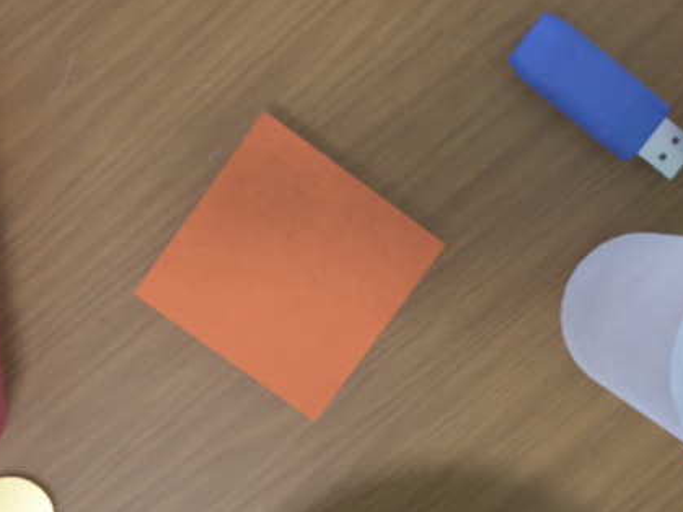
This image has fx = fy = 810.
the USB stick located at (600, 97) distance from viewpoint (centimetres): 20.6
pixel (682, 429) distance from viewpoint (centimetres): 14.9
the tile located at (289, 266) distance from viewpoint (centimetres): 21.1
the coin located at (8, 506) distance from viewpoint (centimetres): 22.0
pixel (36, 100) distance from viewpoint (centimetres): 21.4
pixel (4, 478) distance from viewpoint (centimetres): 21.9
